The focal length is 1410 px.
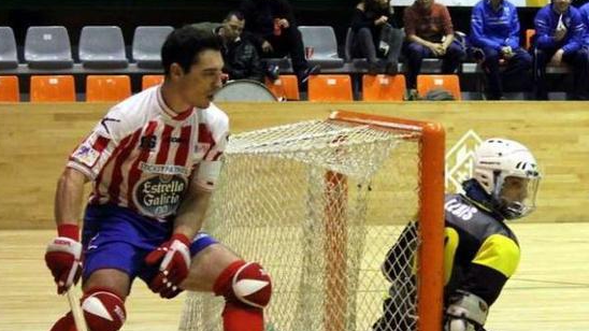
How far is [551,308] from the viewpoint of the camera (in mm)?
9286

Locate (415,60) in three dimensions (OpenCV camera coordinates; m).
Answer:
(1.40, -1.21, 16.32)

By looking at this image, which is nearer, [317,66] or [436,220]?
[436,220]

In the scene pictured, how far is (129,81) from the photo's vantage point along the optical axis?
633 inches

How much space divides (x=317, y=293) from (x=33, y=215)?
30.4 ft

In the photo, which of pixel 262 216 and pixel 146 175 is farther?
pixel 262 216

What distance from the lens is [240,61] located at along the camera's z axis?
15566mm

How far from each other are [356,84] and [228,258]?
38.0 feet

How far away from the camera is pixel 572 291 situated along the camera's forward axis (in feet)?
33.3

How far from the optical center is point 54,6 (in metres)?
17.4

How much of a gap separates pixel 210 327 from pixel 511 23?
1080cm

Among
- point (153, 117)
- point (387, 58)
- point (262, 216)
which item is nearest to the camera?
point (153, 117)

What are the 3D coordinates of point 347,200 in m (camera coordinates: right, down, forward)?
(0.23, 0.15, 5.99)

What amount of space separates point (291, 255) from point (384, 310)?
51 cm

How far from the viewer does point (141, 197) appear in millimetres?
5524

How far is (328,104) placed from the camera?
15096mm

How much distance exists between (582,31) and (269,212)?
1121 cm

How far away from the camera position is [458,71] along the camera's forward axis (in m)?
16.9

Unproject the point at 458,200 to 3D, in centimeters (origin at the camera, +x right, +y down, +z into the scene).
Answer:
(70, 15, 598)

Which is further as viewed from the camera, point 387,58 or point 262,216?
point 387,58

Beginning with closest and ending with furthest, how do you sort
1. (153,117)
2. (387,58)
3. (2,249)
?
(153,117) → (2,249) → (387,58)

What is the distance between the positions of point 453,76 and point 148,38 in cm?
367

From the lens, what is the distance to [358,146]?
597 centimetres
